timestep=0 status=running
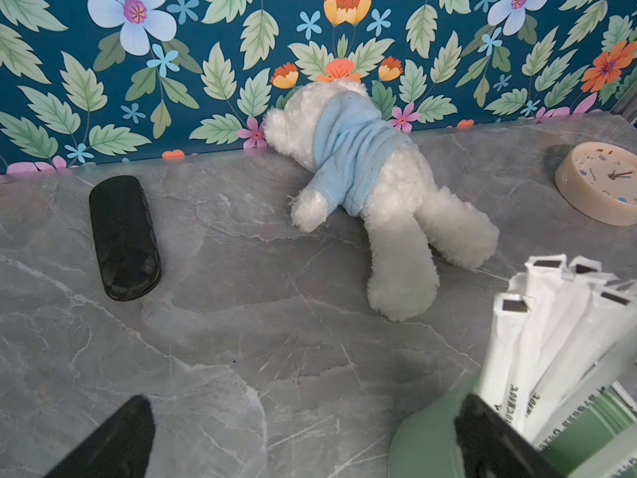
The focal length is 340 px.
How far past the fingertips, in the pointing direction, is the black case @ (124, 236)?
around 264 mm
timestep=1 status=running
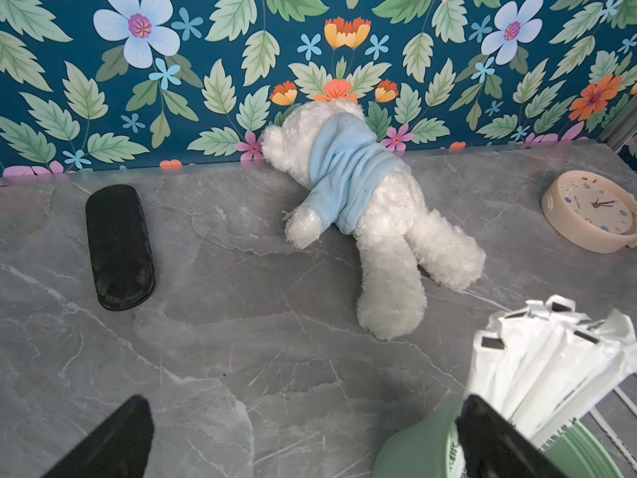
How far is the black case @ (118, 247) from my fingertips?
around 354 mm
